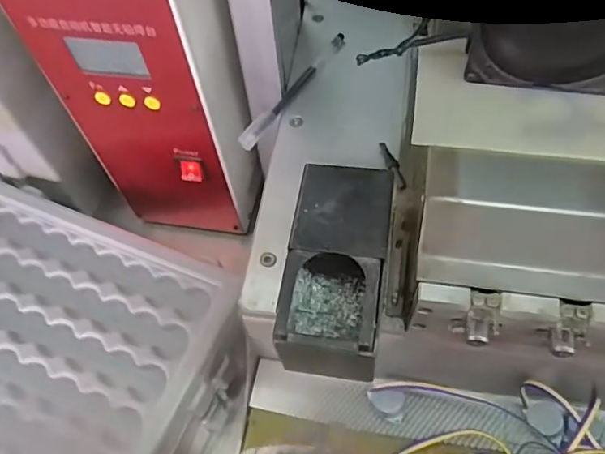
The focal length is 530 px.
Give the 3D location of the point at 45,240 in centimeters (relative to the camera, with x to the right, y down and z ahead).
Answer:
(-23.9, 1.2, 48.8)

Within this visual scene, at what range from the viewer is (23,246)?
0.486m

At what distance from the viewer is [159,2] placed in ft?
1.018

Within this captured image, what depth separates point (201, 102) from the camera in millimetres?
384

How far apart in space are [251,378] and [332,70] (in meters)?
0.264

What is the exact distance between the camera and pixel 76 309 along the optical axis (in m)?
0.452

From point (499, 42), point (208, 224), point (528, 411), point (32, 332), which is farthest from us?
point (208, 224)

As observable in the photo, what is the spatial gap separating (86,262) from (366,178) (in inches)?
11.47

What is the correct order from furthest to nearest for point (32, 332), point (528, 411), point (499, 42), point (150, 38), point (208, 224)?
point (208, 224)
point (32, 332)
point (528, 411)
point (150, 38)
point (499, 42)

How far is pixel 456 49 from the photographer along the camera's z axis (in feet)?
1.027

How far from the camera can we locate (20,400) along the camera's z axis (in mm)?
416

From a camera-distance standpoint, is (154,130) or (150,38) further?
(154,130)

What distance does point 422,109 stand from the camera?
1.008 ft

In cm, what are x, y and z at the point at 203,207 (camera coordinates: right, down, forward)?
(-9.7, -1.9, 51.7)

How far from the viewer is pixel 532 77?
302mm

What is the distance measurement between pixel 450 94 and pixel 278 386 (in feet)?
0.833

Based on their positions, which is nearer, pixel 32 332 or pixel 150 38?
pixel 150 38

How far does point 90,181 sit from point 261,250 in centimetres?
29.9

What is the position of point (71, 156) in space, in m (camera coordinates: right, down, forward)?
(-0.234, -0.072, 0.533)

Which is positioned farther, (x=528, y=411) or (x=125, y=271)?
(x=125, y=271)

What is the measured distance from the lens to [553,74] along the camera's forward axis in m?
0.293

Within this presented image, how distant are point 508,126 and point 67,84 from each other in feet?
1.020

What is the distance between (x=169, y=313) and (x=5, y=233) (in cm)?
18.7
